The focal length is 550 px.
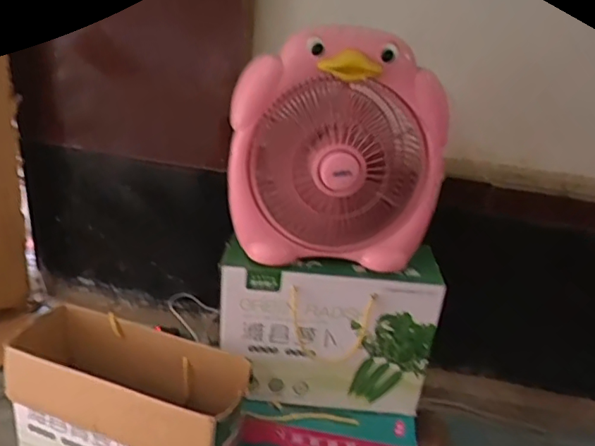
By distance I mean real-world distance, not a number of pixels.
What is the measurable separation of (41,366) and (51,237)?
58.8 centimetres

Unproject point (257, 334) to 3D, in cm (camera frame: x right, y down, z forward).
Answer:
(-6.6, 18.6, 90.8)

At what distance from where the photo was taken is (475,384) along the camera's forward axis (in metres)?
1.202

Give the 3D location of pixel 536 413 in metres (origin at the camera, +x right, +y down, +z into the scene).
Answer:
(0.500, 0.400, 1.144)

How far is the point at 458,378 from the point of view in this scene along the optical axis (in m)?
1.211

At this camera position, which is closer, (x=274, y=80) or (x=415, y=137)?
(x=274, y=80)

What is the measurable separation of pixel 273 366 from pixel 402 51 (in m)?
0.552

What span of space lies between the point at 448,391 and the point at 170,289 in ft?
2.217

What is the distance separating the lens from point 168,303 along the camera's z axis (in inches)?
51.30

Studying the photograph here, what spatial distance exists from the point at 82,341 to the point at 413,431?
589 millimetres

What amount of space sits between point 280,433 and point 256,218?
0.372 meters

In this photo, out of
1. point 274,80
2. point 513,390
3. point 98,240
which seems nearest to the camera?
point 274,80

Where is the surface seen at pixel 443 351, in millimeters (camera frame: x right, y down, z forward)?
(458, 403, 1709)

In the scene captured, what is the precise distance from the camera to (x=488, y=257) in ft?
4.365

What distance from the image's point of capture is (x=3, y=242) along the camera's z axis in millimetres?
1175

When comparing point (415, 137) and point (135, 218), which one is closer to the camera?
point (415, 137)

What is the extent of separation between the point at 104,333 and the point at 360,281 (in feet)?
1.444

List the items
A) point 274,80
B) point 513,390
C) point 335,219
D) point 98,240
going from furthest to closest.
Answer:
point 98,240, point 513,390, point 335,219, point 274,80

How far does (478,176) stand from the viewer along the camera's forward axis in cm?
111.7

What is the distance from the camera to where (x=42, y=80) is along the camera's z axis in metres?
1.193

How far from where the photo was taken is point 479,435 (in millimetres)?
1104

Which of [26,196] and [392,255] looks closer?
[392,255]

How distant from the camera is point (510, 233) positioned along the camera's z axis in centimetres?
119.9
